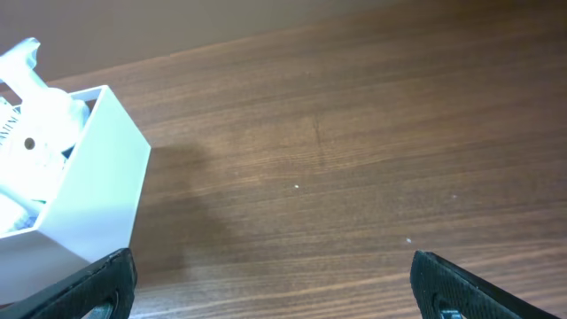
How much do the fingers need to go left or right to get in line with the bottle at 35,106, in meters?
Best guess: 0.225 meters to the left.
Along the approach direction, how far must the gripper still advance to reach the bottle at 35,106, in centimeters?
18.2 centimeters or so.
